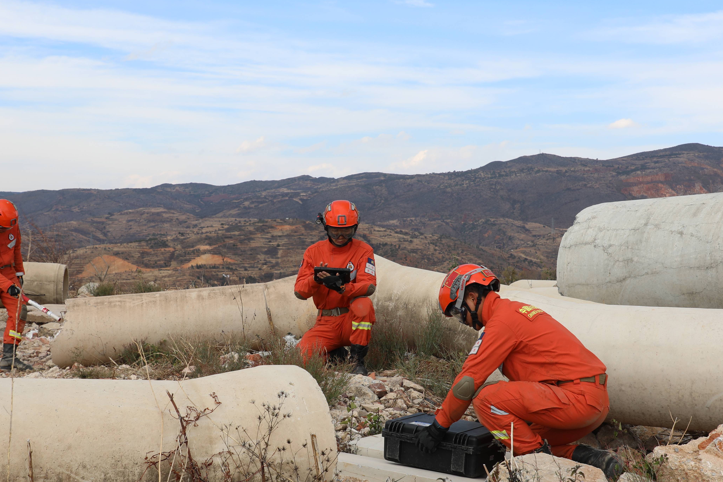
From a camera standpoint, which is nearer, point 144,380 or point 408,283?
point 144,380

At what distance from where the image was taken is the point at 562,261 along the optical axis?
26.4 feet

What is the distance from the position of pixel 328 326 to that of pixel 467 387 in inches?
131

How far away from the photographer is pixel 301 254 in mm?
28708

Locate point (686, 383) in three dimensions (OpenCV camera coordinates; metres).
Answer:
(2.20, 0.97, 5.15)

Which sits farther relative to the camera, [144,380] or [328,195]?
[328,195]

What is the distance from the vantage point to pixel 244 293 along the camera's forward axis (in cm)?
859

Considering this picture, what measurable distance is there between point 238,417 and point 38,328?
8.47 m

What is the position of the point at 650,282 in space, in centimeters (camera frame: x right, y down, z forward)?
(275, 40, 719)

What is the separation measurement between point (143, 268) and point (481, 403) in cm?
2062

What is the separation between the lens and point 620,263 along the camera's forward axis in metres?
7.50

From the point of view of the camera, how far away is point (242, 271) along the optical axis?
2267cm

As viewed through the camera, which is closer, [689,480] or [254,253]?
[689,480]

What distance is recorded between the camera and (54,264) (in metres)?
13.0

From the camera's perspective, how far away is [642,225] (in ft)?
24.7

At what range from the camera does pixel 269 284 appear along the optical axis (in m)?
8.74

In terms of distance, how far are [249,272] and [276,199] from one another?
35.1m

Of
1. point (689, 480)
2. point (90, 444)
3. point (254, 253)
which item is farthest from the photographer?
point (254, 253)

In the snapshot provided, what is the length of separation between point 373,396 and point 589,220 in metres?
3.33

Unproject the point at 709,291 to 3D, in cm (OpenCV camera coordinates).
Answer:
(311, 46, 677)

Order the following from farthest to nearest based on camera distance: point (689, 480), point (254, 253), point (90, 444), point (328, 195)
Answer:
1. point (328, 195)
2. point (254, 253)
3. point (689, 480)
4. point (90, 444)

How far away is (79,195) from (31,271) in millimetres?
58425

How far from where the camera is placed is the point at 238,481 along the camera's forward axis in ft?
10.1
